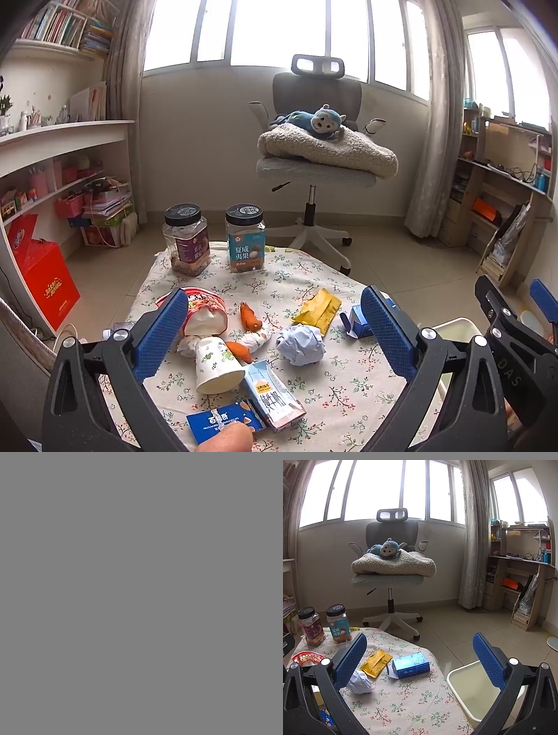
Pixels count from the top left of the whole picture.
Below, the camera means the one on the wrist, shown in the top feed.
> quick q: the floral tablecloth located at (335, 383) farther from cam than the office chair located at (314, 167)? Write 1 for yes and 0 for no.
0
> the depth at the crumpled paper ball located at (301, 344) in mm? Just the number.
304
> What's the range from the camera to the red noodle bowl located at (205, 305) in mm? Just the number.
340
> how far is the crumpled paper ball located at (301, 344) from the tipped paper cup located at (216, 365) in real life
[mm] Just the number.
136
> Distance, the yellow wrapper located at (319, 308) to the floral tablecloth located at (335, 383) in mm? Just the number.
172
> What depth does the camera see the milk carton located at (274, 396) at in mm? Just the number.
245
> From the camera's viewpoint, is the yellow wrapper located at (319, 308) closer in than the tipped paper cup located at (216, 365)? Write 1 for yes and 0 for no.
0
> Find the real distance, not the image one, between the red noodle bowl located at (205, 305) and the office chair located at (314, 167). [mm] Just the number.
603
